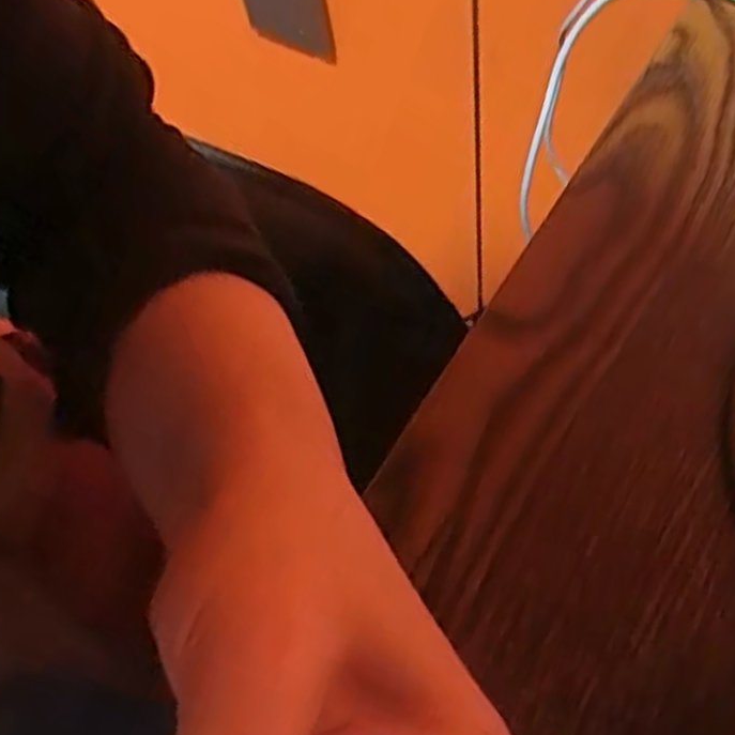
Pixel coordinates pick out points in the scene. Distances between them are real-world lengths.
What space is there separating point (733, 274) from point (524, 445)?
0.290ft

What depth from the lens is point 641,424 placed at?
0.763 feet

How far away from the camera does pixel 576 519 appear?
0.723 feet

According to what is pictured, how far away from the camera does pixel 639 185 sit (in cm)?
27.5

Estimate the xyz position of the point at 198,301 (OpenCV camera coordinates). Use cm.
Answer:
(-4.3, -1.6, 24.0)

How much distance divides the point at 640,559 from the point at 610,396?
0.168 feet

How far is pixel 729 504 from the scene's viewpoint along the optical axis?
0.216 metres

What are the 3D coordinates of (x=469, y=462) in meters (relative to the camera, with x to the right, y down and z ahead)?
(0.029, 0.027, 0.232)

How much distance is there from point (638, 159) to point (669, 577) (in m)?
0.146

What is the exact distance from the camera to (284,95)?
2.908 feet

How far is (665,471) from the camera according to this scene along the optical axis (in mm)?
223

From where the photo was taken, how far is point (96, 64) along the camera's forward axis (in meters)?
0.307

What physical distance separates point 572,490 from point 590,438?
0.017m

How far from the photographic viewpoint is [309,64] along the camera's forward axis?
2.739ft

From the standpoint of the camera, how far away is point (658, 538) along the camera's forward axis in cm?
21.3

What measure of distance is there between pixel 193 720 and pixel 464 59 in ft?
2.483

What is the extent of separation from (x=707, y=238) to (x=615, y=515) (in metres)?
0.100

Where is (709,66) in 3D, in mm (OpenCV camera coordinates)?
(125, -108, 301)

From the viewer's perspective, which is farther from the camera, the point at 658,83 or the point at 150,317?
the point at 658,83
